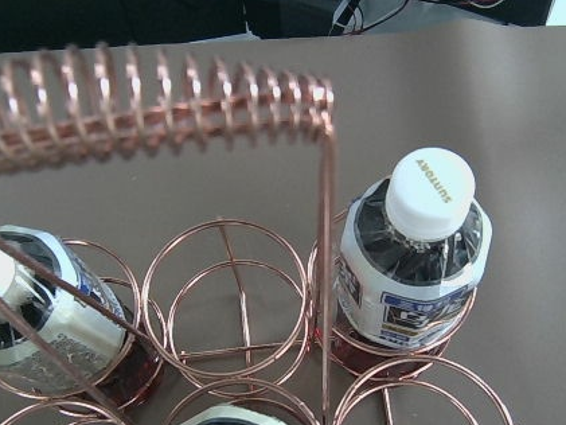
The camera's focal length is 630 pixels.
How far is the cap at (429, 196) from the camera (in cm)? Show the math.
Actual span ≈ 3.4 cm
Endpoints: (415, 239), (445, 149)
Span in the image = sqrt((445 - 415)^2 + (239 - 149)^2) = 95 px
Depth = focal length * actual span / span in the image = 630 * 3.4 / 95 = 22.5 cm
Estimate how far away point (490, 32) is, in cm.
51.1
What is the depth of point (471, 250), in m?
0.253
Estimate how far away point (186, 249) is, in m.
0.458
